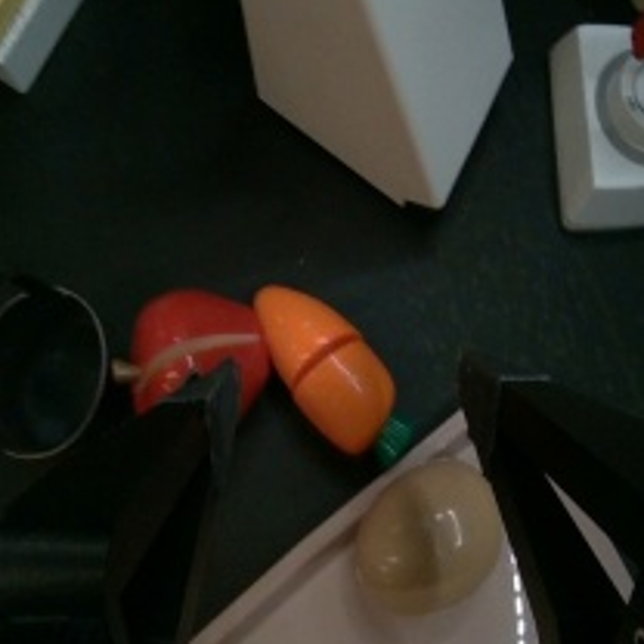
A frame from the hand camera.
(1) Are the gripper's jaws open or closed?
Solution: Open
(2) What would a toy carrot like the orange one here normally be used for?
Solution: It is normally used for pretend cooking and play.
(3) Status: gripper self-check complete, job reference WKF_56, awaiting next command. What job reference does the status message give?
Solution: WKF_56
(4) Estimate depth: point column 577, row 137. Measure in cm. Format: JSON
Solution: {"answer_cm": 23.0}
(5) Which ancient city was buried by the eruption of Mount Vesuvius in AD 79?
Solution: Pompeii was buried by the eruption of Mount Vesuvius in AD 79.
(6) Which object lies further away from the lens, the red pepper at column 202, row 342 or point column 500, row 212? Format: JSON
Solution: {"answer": "point column 500, row 212"}
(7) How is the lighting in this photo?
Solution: The scene is rather dim, with a dark surface and a few bright reflections on the shiny objects.
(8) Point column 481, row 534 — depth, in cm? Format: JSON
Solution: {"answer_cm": 18.2}
